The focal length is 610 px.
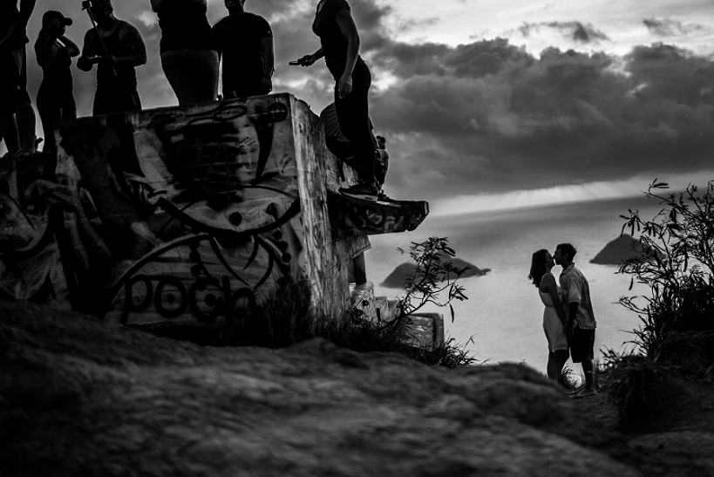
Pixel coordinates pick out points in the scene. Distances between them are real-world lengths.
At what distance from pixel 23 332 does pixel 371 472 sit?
190 centimetres

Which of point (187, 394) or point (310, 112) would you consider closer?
point (187, 394)

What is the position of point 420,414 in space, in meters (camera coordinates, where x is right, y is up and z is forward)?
(0.30, -0.84, 2.89)

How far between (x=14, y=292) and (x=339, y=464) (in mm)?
5649

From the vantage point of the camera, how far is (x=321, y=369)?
3.37 metres

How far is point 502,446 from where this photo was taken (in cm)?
270

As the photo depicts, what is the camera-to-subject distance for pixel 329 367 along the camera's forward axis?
3400mm

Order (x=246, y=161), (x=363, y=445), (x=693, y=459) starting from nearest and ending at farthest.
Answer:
(x=363, y=445) < (x=693, y=459) < (x=246, y=161)

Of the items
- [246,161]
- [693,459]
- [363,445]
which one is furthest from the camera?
[246,161]

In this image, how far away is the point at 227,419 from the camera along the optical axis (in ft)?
8.66

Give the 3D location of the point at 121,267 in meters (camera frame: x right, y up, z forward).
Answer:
(-2.44, -0.30, 6.31)

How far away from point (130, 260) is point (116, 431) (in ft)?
13.5

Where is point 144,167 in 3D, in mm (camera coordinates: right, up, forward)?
(-2183, 725, 6238)

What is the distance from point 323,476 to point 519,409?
1.17m

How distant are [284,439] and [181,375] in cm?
70

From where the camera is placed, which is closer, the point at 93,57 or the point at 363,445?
the point at 363,445

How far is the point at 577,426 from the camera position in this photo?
3.01 meters

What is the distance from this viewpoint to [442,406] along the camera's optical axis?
117 inches

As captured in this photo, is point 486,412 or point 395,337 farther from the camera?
point 395,337

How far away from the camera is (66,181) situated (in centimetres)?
651

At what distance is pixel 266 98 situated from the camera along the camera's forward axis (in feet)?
19.7

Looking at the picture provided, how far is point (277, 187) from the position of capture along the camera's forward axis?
5.96 m

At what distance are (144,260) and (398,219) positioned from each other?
2.88 metres
